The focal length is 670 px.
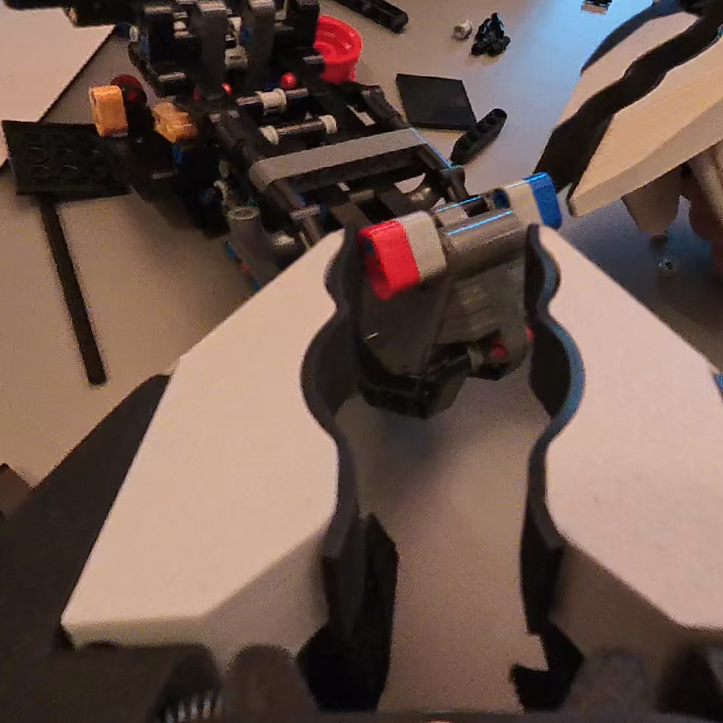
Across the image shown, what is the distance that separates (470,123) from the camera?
28.6 cm

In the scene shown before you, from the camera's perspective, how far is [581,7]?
14.28 inches

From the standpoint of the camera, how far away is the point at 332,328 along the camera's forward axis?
0.338 feet

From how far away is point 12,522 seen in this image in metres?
0.08

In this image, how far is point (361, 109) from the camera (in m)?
0.19

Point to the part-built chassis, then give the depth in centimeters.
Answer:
(269, 129), 17.4 centimeters

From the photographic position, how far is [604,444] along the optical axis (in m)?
0.08

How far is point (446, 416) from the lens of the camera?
0.21 m

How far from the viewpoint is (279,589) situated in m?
0.07
